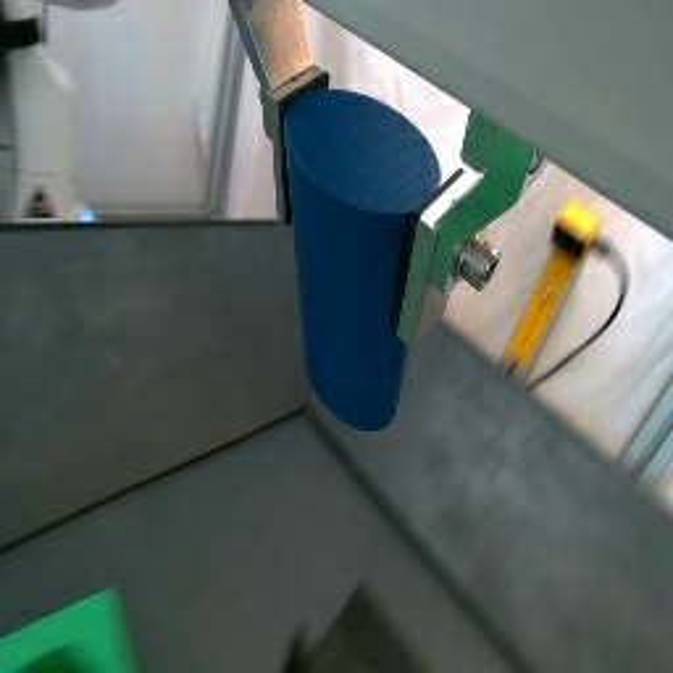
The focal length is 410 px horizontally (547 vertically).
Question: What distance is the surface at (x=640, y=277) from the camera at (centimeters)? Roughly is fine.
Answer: 52cm

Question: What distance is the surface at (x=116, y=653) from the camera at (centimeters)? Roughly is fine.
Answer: 28cm

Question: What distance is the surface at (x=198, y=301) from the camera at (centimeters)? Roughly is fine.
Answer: 50cm

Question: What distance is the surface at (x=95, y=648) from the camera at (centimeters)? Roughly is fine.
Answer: 28cm

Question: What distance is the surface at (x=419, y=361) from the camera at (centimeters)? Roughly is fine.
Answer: 58cm

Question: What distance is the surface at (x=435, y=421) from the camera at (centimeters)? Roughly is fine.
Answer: 55cm

